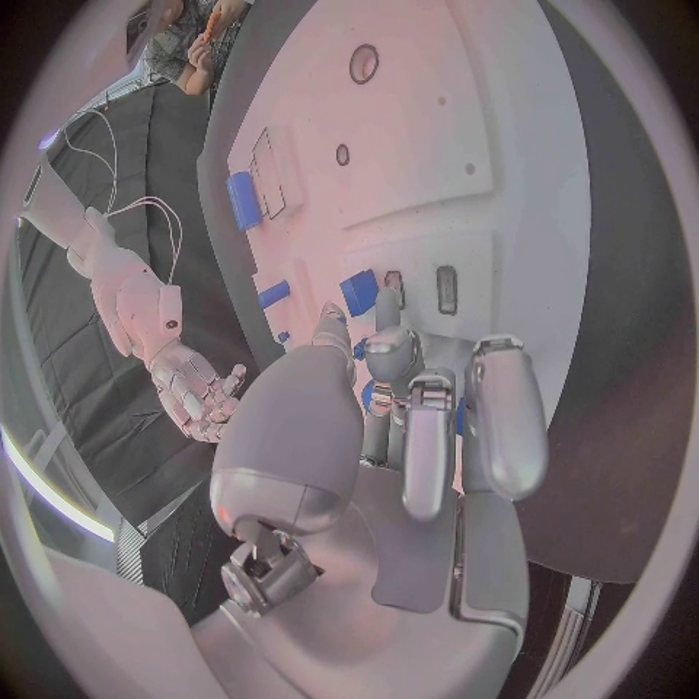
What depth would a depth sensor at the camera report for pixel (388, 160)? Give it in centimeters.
Looks like 9.4 cm.
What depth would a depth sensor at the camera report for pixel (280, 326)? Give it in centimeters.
Looks like 30.3 cm.
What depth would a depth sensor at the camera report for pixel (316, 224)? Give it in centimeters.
Looks like 16.7 cm.
